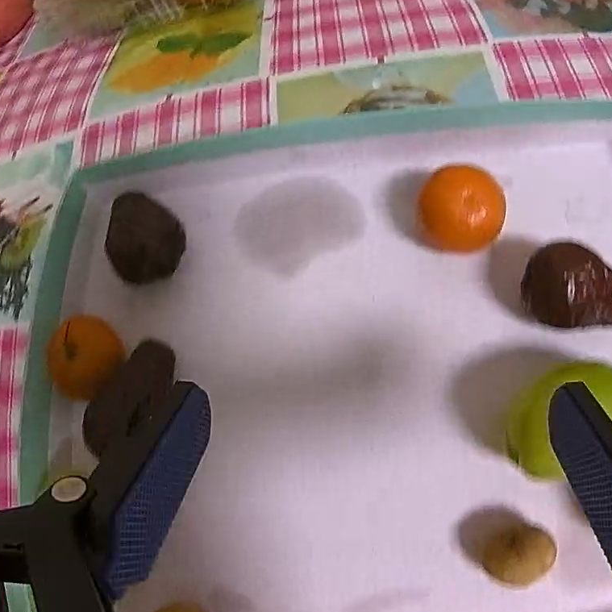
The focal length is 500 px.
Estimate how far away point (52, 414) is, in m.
0.176
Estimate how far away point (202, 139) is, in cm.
21.1
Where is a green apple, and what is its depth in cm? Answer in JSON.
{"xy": [528, 442], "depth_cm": 14.3}
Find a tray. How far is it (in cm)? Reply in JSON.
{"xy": [358, 362], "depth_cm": 18.9}
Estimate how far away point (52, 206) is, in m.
0.243
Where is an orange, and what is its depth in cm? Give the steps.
Pixel: (460, 201)
Edges: (418, 208), (505, 208)
Size in the image = 505 − 418 = 87 px
True size ≈ 3.4 cm
Distance from the camera = focal length × true size ÷ size in the image = 500 × 3.4 ÷ 87 = 19.5 cm
